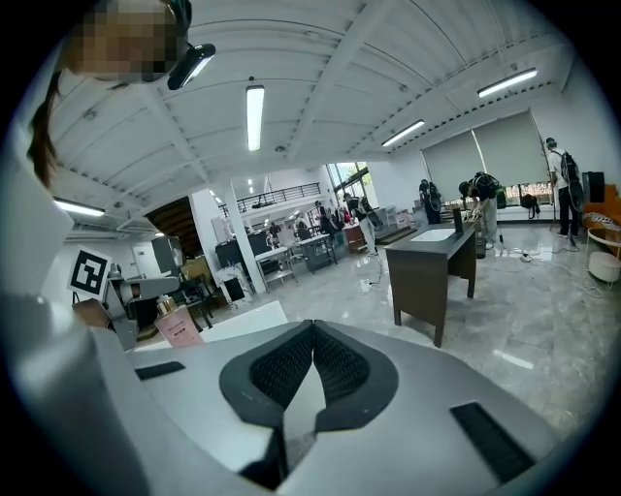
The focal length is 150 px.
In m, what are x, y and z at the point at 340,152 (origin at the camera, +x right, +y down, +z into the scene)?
(0.714, -2.813, 3.744)

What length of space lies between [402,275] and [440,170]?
15.180 ft

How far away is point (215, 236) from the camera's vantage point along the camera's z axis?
151.83 inches

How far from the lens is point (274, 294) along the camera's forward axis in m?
2.865

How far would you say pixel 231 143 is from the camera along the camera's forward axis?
2041 millimetres

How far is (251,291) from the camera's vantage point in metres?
3.032

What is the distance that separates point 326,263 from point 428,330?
299.9 centimetres

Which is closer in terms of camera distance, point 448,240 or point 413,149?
point 448,240

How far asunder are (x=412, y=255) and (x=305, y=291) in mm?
2057

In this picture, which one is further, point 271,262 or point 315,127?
point 271,262

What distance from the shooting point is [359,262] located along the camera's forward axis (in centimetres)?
323.9

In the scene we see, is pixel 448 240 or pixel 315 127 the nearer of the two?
pixel 448 240

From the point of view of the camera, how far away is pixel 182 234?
3.341 metres

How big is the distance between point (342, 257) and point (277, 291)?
6.501 feet

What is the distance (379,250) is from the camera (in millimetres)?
3590

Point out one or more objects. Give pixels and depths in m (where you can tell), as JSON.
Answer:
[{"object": "dark desk", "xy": [431, 265], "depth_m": 0.732}, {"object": "pink bottle", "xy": [178, 325]}]

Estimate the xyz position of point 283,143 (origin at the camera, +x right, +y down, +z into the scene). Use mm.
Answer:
(-659, -2221, 2637)

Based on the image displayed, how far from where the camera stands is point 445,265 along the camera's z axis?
2.114 ft
